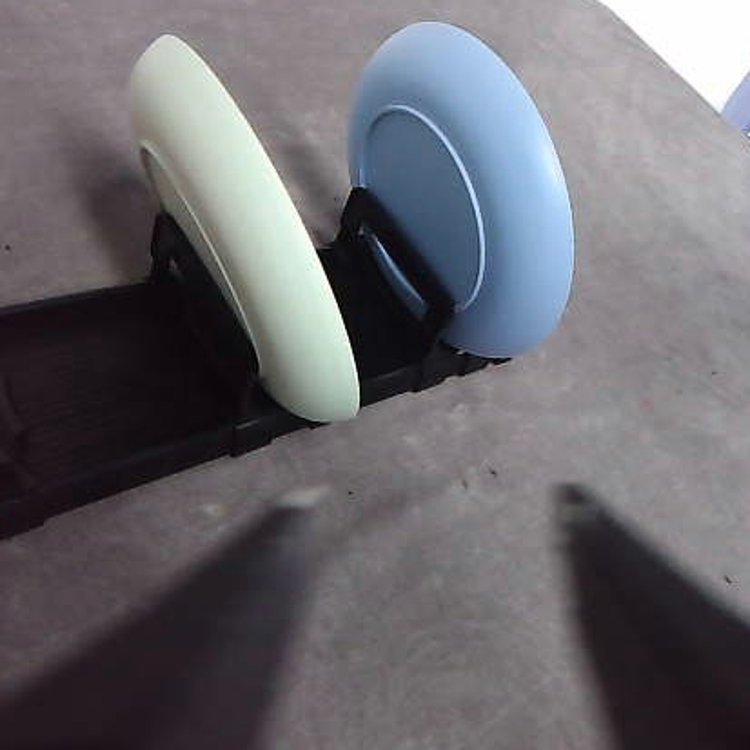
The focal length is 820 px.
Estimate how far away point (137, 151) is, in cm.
56.7
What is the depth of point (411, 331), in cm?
52.0
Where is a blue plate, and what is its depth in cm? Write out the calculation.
Location: (451, 146)
Edge pixels: (386, 42), (551, 331)
Apparent size = √((551 − 386)² + (331 − 42)²) = 333 px
Real size ≈ 18.1 cm
Distance from the camera = focal length × real size / apparent size = 820 × 18.1 / 333 = 44.6 cm
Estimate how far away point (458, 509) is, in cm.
47.7
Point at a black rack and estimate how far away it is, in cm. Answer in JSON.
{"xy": [91, 394], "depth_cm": 42.7}
